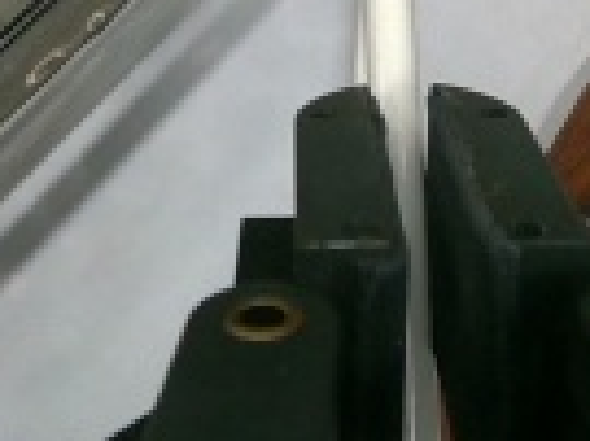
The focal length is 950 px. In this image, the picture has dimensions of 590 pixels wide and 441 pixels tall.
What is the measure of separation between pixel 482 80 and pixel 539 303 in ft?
0.48

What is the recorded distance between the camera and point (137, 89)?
0.690ft

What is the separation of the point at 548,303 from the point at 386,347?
1.3 centimetres

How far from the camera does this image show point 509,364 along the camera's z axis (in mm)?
75

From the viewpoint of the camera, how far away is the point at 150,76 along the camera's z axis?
21.1 cm

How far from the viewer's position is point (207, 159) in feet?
0.68

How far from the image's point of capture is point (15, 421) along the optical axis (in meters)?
0.20

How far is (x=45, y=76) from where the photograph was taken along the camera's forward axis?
204mm

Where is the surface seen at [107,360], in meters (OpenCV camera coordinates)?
(-0.038, 0.028, 0.198)

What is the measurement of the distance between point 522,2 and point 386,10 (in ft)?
0.43

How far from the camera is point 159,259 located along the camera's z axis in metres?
0.20

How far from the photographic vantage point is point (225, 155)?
8.19 inches

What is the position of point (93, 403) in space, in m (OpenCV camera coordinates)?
(-0.040, 0.036, 0.196)

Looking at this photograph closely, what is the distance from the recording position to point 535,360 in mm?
74

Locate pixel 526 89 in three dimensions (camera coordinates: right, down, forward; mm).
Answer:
(53, -30, 214)

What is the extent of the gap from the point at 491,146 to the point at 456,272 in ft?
0.04

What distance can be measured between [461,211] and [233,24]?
0.14 meters

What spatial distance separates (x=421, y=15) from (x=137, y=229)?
81 millimetres
